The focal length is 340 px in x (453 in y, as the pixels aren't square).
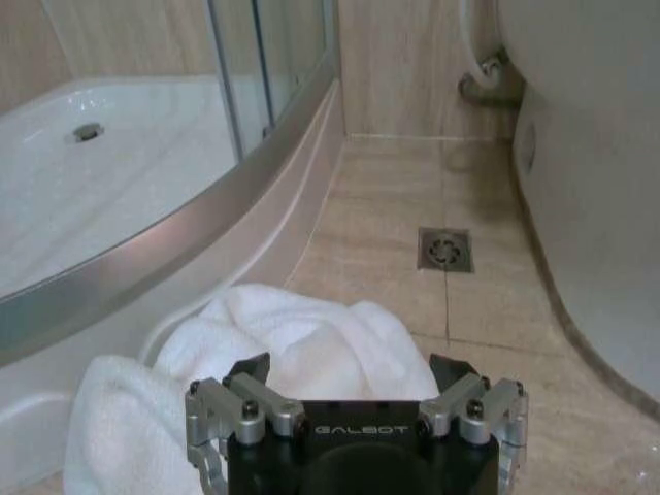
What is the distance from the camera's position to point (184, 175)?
63.9 cm

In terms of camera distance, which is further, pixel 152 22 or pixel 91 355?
pixel 152 22

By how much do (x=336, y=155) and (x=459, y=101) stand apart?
29.5 centimetres

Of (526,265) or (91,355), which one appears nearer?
(91,355)

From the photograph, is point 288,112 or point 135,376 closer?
point 135,376

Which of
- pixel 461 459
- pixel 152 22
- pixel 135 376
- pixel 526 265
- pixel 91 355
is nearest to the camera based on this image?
pixel 461 459

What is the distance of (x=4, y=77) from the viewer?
84.8cm

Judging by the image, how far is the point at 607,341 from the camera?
1.291 feet

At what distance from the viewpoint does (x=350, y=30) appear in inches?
30.08

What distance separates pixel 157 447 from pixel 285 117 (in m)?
0.428

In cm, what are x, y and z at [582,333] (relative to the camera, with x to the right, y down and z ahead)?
(32.4, 8.0, 43.7)

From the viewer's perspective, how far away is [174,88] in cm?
88.4

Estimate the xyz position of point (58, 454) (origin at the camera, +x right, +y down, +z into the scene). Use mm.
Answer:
(-338, 184, 404)

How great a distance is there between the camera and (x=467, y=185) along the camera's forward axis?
0.693 meters

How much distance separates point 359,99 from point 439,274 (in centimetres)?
43.6

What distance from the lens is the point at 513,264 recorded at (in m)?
0.542

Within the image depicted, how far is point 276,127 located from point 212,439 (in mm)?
466

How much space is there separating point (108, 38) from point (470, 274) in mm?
1011

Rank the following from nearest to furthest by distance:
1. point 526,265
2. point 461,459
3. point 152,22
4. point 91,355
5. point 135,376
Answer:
point 461,459
point 135,376
point 91,355
point 526,265
point 152,22

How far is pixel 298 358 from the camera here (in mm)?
321

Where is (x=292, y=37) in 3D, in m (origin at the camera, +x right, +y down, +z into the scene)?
(-0.079, -0.297, 0.614)

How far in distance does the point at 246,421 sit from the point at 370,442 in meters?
0.048

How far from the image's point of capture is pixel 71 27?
909mm
